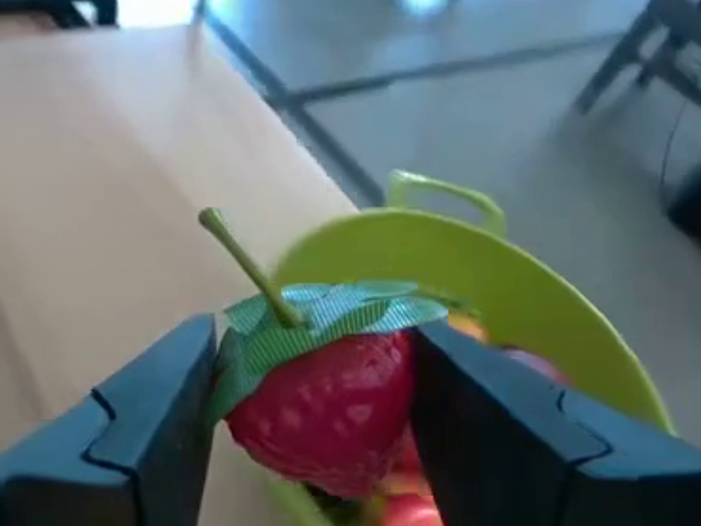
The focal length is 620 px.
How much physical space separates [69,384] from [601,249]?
2344mm

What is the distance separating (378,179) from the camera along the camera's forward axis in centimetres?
214.9

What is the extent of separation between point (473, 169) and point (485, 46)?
3.366 feet

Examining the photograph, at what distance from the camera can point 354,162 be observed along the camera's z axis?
7.088ft

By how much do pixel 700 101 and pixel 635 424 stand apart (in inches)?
124.51

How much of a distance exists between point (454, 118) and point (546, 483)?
8.574 feet

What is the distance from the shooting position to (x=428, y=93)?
2.632 m

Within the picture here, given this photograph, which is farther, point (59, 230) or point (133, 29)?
point (133, 29)

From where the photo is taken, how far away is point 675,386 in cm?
201.9

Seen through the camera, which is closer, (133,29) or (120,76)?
(120,76)

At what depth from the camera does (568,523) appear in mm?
66

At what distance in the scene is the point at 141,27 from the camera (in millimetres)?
392

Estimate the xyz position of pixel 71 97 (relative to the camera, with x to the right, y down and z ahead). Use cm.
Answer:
(-15.7, -9.3, 32.5)

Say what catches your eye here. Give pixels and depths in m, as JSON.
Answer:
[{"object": "red strawberry", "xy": [327, 401], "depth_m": 0.092}, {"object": "lime-green produce basket", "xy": [515, 291], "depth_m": 0.265}]

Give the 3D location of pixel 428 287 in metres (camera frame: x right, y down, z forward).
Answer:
(0.031, 0.010, 0.269)

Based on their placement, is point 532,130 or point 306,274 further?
point 532,130

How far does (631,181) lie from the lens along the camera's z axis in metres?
2.743

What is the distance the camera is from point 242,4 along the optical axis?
102.15 inches
